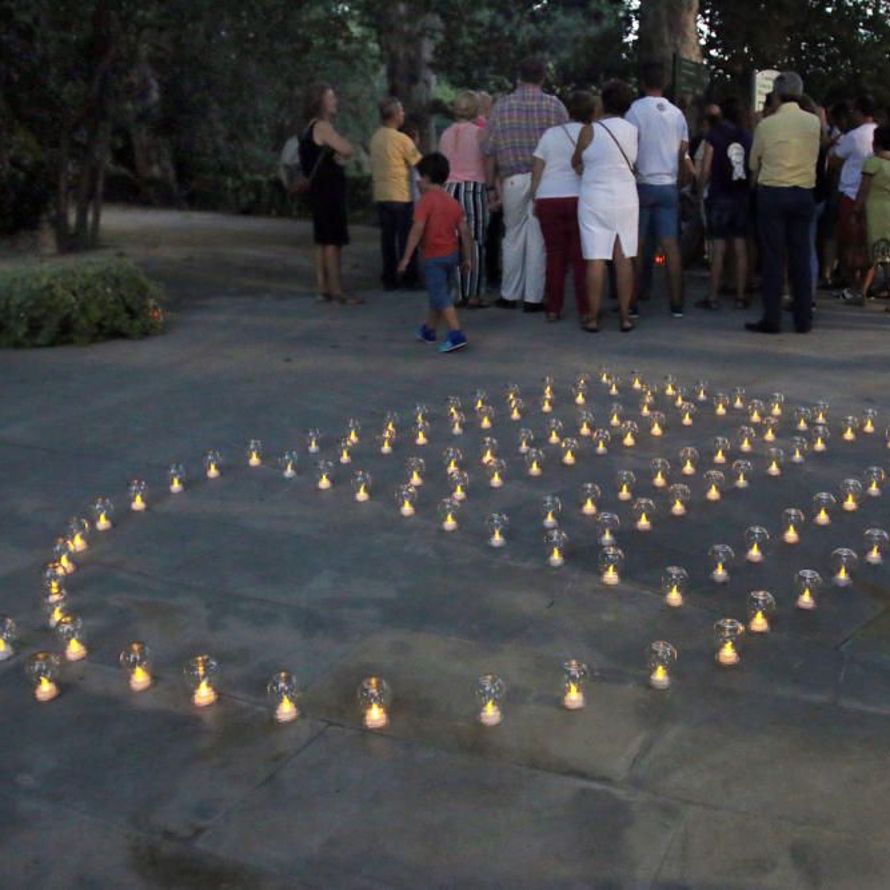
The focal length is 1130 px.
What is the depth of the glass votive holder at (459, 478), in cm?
539.5
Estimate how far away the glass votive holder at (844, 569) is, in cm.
433.2
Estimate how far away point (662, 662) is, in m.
3.49
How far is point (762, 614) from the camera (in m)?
3.88
